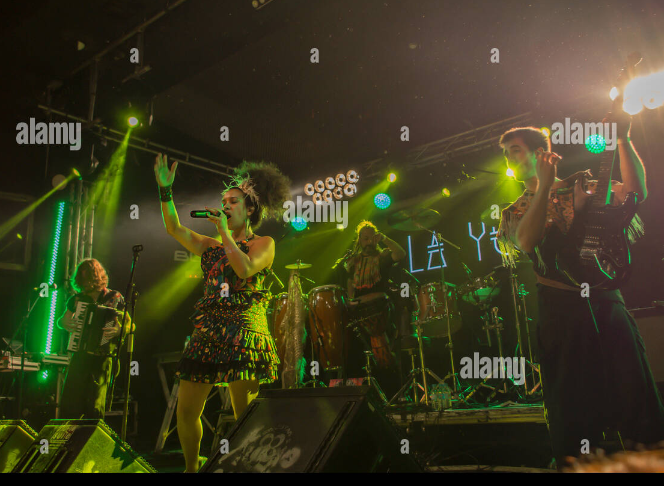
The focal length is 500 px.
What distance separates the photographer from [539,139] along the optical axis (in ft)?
8.56

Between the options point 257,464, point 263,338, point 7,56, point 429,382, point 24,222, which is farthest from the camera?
point 429,382

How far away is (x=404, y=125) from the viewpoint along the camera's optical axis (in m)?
8.51

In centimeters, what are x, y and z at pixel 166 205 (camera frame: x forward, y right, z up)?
(304, -102, 23)

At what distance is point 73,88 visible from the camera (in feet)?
22.2

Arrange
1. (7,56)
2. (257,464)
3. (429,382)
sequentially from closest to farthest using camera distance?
(257,464) → (7,56) → (429,382)

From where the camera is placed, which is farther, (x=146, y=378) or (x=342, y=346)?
(x=146, y=378)

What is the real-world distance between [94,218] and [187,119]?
2200 millimetres

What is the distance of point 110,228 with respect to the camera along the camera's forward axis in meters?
8.31

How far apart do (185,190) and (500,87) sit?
5578mm

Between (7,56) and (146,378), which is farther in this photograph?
(146,378)

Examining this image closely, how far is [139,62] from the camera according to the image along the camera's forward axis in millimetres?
5905

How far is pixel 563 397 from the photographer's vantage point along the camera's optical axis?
2.11 meters

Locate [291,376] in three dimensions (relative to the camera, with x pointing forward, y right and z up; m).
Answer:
(6.27, -0.52, -1.67)

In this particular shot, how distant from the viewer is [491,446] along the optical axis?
15.9 ft

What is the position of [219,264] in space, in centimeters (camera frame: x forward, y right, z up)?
(294, -67, -13)

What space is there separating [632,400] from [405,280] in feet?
16.6

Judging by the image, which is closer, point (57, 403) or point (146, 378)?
point (57, 403)

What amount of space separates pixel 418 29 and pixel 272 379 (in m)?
4.77

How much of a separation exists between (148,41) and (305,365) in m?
4.40

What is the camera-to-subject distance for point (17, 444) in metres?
3.17

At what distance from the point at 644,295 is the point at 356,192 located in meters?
5.12

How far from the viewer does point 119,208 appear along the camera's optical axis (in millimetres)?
8489
